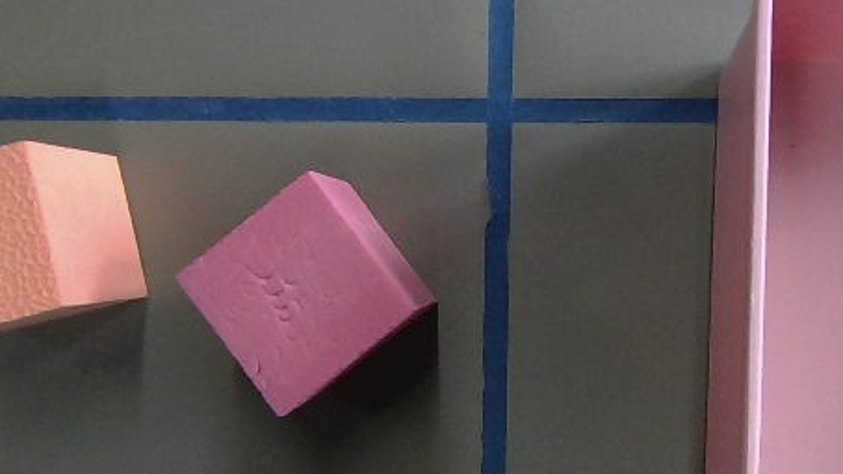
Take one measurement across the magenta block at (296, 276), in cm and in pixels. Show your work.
Real size ≈ 6.2 cm
Edges: (251, 216), (358, 359)
Apparent size = √((358 − 251)² + (359 − 216)²) = 179 px
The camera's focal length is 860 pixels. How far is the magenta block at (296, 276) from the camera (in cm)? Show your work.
Depth = focal length × real size / apparent size = 860 × 6.2 / 179 = 29.8 cm
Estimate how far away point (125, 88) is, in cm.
35.9
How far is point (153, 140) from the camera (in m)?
0.358
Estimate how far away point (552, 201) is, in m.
0.348
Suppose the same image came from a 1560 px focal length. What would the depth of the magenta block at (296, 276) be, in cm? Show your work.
Depth = focal length × real size / apparent size = 1560 × 6.2 / 179 = 54.0 cm
